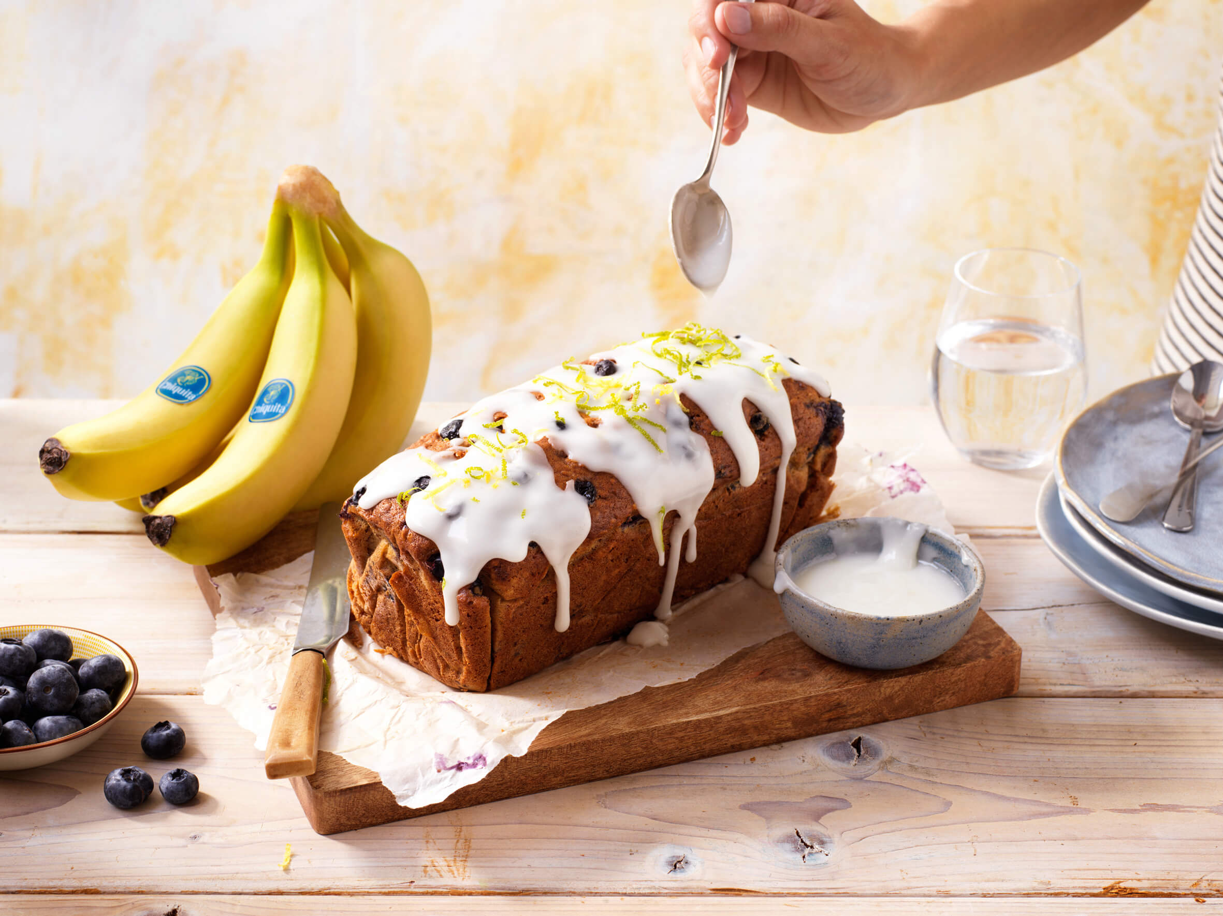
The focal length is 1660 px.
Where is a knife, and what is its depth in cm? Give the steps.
Location: (309, 652)
Edges: (282, 777), (339, 505)
Apparent span = sqrt((339 - 282)^2 + (777 - 505)^2) = 278 px
True span ≈ 11.7 cm
Depth = focal length * true span / apparent span = 1660 * 11.7 / 278 = 69.9 cm
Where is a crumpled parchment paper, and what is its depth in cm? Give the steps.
Location: (503, 721)
Edges: (209, 702), (949, 531)
Apparent span = sqrt((949 - 209)^2 + (702 - 531)^2) = 760 px
True span ≈ 32.6 cm
Depth = focal length * true span / apparent span = 1660 * 32.6 / 760 = 71.2 cm
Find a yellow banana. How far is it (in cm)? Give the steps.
Location: (276, 405)
Edges: (218, 559), (332, 189)
Apparent span = sqrt((332 - 218)^2 + (559 - 189)^2) = 387 px
True span ≈ 18.4 cm
Depth = focal length * true span / apparent span = 1660 * 18.4 / 387 = 78.9 cm
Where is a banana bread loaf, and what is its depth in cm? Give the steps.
Location: (587, 505)
Edges: (352, 608), (829, 399)
Apparent span = sqrt((829 - 352)^2 + (608 - 399)^2) = 521 px
True span ≈ 22.7 cm
Depth = focal length * true span / apparent span = 1660 * 22.7 / 521 = 72.3 cm
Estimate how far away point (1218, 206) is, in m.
1.000
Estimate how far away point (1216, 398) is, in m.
0.794
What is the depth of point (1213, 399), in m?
0.795
